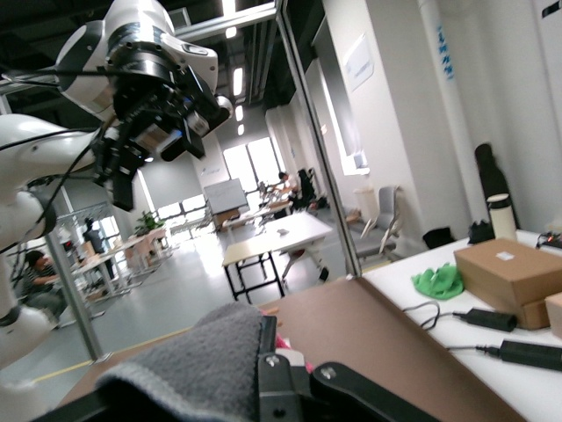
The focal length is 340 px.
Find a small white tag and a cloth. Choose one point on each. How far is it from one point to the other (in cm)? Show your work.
Small white tag: pixel (504, 255), depth ≈ 93.5 cm
Cloth: pixel (443, 283), depth ≈ 108.4 cm
Offset in the image plane ≈ 14.7 cm
Depth offset = 108.4 − 93.5 = 14.9 cm
Distance = √(offset in the image plane² + depth offset²) = √(14.7² + 14.9²) = 20.9 cm
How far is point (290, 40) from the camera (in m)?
1.32
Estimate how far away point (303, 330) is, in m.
1.13
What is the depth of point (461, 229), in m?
2.71
